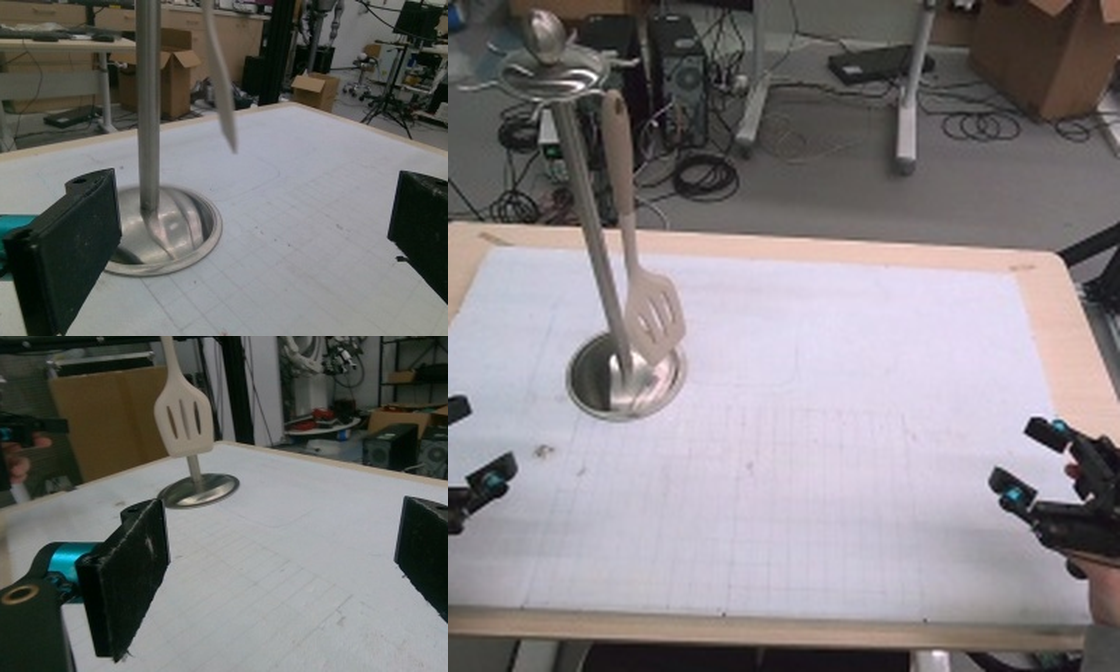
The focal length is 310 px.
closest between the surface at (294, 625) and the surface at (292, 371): surface at (294, 625)
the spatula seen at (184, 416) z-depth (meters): 0.5
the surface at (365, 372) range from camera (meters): 3.2
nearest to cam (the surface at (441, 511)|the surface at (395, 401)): surface at (441, 511)
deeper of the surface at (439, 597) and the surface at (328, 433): surface at (328, 433)
